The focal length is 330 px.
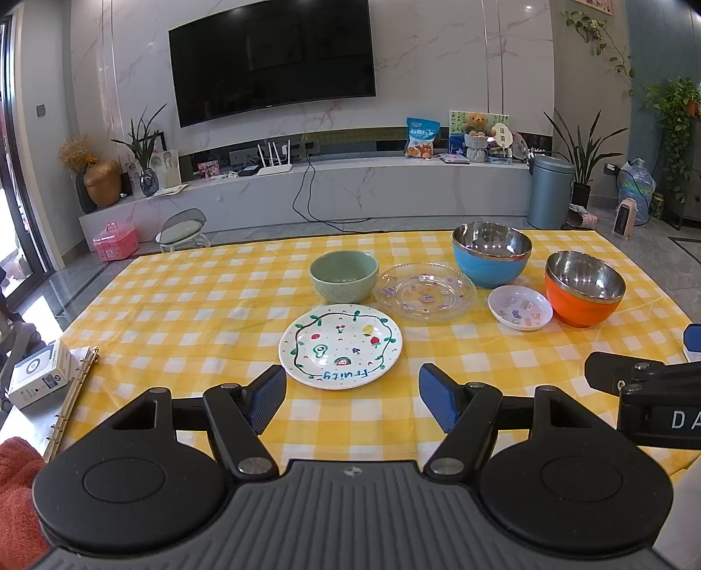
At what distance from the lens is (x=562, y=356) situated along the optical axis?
340mm

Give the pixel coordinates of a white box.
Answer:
(40, 373)

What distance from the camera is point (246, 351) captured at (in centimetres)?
40.0

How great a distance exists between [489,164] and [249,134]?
1.448 meters

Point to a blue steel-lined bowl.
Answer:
(492, 254)

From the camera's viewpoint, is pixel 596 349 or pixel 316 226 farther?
pixel 316 226

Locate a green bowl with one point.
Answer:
(344, 275)

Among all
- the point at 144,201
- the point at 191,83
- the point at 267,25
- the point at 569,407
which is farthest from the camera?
the point at 144,201

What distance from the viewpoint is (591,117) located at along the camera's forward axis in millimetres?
1560

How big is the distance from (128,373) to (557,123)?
240.0 centimetres

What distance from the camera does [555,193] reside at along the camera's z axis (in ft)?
4.750

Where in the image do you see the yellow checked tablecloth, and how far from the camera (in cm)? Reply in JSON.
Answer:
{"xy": [197, 307], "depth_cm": 49.3}

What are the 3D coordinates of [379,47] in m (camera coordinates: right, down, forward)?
(0.162, -1.396, 1.474)

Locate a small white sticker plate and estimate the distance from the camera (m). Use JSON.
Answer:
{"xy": [520, 307], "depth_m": 0.425}

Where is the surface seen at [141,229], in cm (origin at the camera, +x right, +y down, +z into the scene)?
(-143.2, -43.0, 187.6)

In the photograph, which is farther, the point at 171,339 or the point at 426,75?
the point at 426,75

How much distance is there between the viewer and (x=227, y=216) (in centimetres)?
183.0

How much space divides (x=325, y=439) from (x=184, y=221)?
142.7cm

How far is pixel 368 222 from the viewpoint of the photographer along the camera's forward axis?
1781mm

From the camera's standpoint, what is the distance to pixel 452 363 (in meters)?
0.357

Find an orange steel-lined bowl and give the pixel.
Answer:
[585, 287]

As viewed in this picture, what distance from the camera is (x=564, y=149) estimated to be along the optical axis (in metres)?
1.698

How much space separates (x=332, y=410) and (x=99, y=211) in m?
2.430
